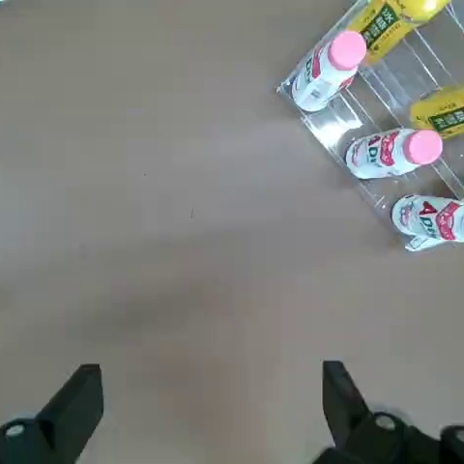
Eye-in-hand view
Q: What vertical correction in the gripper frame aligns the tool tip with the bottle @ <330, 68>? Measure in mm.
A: up: 211 mm
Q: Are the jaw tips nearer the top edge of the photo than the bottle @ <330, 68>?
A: no
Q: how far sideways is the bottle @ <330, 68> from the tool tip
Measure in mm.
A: right: 115 mm
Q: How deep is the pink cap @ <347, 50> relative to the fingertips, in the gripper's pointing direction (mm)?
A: approximately 277 mm
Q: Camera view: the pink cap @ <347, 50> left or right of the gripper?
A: right
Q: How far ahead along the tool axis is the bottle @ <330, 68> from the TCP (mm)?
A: approximately 298 mm
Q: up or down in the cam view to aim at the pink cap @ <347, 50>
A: up
